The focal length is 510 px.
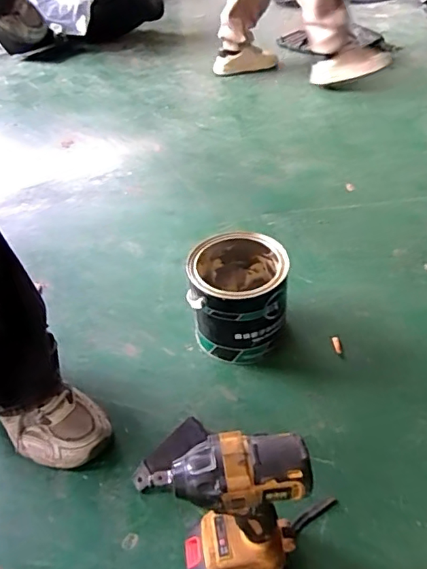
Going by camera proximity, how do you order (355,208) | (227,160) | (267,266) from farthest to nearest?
(227,160), (355,208), (267,266)

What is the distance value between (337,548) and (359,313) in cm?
40.5

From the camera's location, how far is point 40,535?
65.6 cm

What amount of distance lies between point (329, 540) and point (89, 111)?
1395 millimetres

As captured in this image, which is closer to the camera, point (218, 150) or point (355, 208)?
point (355, 208)

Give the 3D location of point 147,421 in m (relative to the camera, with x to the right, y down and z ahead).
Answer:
(-0.101, 0.207, 0.782)

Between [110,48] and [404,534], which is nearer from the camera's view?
[404,534]

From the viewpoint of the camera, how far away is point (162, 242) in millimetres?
1095

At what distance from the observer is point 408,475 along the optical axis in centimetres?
71.4

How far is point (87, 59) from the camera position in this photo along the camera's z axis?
195.1cm

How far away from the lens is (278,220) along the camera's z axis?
3.733ft

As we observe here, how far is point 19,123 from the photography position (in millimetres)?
1557

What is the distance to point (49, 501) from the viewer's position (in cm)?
69.1

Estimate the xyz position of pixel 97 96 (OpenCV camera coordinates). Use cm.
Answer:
(-39.4, -64.1, 169.3)

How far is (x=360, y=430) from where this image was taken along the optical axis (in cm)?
76.3

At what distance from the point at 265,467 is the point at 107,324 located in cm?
54.0

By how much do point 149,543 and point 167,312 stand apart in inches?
15.63

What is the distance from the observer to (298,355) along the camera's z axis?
85.8 centimetres

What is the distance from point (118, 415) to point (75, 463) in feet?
0.319

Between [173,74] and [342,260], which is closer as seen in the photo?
[342,260]

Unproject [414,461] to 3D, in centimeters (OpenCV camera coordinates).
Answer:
(28.1, 24.7, 72.9)

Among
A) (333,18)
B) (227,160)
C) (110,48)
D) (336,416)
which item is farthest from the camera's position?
(110,48)

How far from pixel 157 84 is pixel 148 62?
8.04 inches
